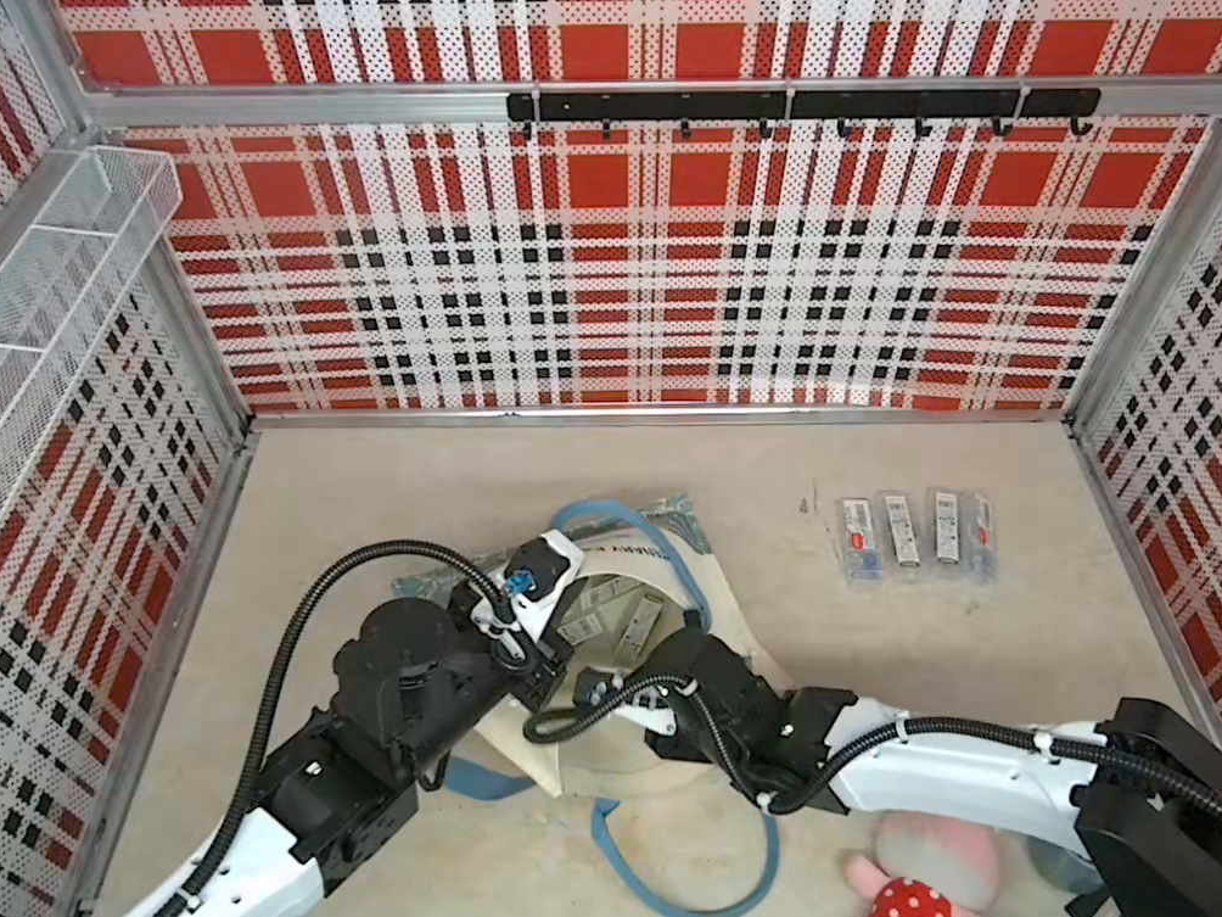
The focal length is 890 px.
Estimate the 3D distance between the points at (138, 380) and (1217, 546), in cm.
125.4
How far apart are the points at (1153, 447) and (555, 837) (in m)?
0.869
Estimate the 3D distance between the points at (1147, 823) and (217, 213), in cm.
106.2
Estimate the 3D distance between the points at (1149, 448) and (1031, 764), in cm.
79.3
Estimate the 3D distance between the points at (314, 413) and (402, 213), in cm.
36.9
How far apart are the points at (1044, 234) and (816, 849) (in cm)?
75.6
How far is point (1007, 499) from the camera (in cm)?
111.5
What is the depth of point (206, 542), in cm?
116.0
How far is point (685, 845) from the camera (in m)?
0.870
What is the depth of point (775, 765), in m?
0.624
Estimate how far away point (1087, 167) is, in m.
0.993
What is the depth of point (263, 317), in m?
1.152
